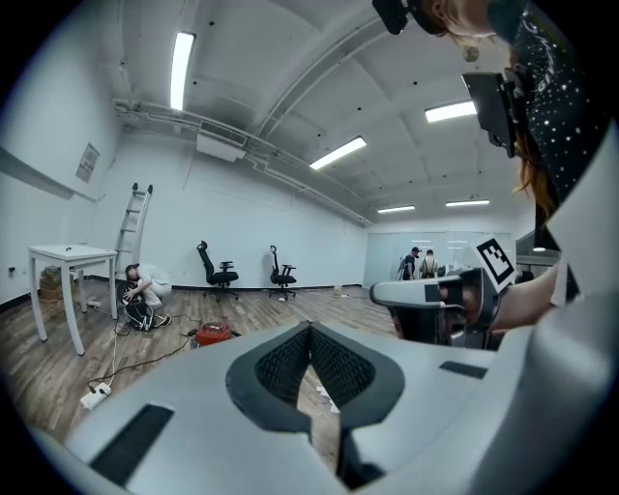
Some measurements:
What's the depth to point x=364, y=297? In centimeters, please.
444.0 cm.
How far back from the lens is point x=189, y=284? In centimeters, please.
262.4 cm.
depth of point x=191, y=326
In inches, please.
56.2 in.
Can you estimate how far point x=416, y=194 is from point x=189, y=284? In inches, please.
303.4 in.
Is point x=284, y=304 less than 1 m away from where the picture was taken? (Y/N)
N.
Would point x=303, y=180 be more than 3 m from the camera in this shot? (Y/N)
Y.
